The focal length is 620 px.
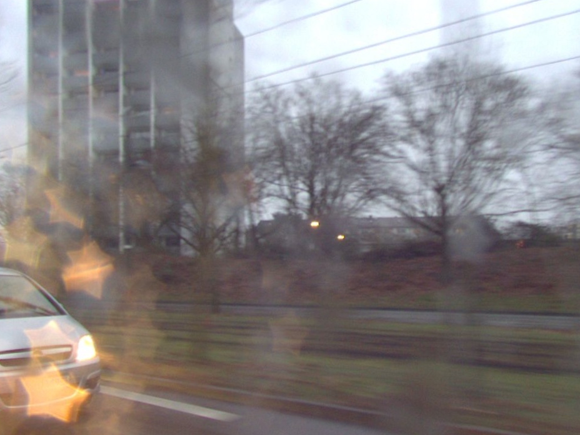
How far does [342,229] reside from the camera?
38.2 m

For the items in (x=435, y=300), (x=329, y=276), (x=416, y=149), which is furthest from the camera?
(x=329, y=276)

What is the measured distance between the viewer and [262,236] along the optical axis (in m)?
35.8

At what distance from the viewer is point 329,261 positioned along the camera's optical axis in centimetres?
3520

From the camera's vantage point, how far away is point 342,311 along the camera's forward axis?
28317 millimetres

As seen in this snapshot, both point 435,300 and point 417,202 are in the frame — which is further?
point 417,202

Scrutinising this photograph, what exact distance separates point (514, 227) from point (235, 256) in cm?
1798

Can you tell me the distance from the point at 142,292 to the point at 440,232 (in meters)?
20.9

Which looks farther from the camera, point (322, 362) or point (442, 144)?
point (442, 144)

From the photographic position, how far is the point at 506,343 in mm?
11812

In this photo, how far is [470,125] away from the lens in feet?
20.8

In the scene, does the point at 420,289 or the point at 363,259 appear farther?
the point at 363,259

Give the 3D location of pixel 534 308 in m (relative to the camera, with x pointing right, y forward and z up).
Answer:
(9.86, 24.53, -3.54)

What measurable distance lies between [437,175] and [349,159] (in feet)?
15.3

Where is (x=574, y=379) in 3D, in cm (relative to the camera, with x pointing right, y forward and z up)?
(356, 755, -196)

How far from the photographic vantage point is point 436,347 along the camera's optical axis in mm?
11338

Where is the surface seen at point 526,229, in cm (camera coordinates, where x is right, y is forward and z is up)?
(1236, 3220, -63)

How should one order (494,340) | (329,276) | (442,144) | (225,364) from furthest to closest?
(329,276) → (442,144) → (494,340) → (225,364)

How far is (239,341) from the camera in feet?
42.4

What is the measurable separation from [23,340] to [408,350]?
252 inches

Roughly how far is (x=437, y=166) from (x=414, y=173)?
1.35 metres

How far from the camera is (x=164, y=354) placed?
1054cm

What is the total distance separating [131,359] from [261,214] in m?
25.8
